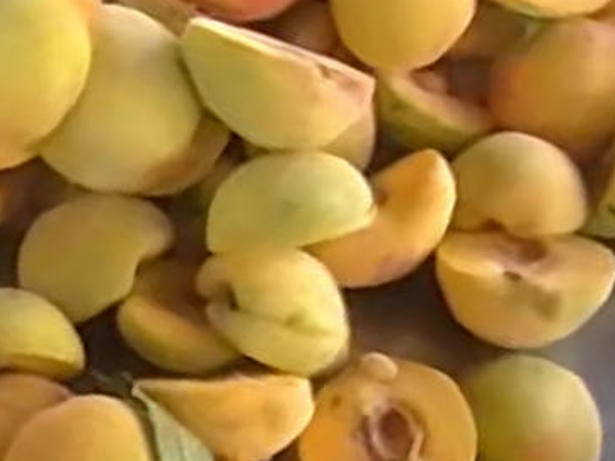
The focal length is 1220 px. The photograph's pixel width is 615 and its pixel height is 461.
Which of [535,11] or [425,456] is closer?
[425,456]

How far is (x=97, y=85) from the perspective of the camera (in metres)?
0.435

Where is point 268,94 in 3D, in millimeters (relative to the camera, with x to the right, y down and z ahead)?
(-14, -48, 431)

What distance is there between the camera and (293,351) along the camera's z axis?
1.460 ft

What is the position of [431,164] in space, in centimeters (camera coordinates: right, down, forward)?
(4.7, -2.5, 47.6)

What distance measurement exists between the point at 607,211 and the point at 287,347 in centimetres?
14.7

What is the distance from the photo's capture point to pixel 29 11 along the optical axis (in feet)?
1.372

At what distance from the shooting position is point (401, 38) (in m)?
0.500

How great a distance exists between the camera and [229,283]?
17.44 inches

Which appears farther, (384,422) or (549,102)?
(549,102)

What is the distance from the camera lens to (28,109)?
425mm

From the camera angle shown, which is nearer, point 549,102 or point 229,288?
point 229,288

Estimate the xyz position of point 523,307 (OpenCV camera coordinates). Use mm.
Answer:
(80, 29, 459)

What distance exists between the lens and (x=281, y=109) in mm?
433

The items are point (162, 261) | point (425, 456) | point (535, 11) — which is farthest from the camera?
point (535, 11)

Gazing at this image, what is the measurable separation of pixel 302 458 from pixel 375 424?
0.029 m

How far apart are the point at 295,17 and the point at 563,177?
0.437 ft

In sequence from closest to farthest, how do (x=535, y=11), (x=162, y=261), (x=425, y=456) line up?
(x=425, y=456), (x=162, y=261), (x=535, y=11)

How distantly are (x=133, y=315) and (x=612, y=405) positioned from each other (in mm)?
202

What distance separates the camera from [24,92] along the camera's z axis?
421 millimetres

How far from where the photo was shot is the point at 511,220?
48.7cm

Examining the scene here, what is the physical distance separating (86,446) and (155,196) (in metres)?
0.138

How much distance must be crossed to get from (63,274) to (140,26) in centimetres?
9.7
